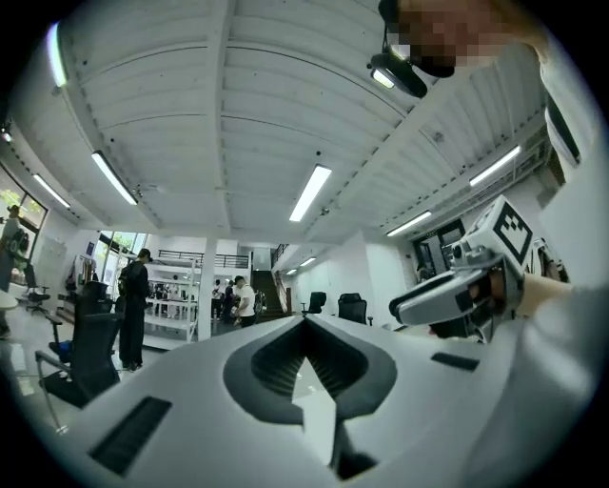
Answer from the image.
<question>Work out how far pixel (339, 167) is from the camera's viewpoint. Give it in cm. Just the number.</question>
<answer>199.7</answer>
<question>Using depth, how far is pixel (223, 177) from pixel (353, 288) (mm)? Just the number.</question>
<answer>3969</answer>
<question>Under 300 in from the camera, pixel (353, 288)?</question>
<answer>yep</answer>
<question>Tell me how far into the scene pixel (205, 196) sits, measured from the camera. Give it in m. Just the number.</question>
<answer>2.228</answer>
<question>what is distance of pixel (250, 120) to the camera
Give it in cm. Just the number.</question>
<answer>124.3</answer>
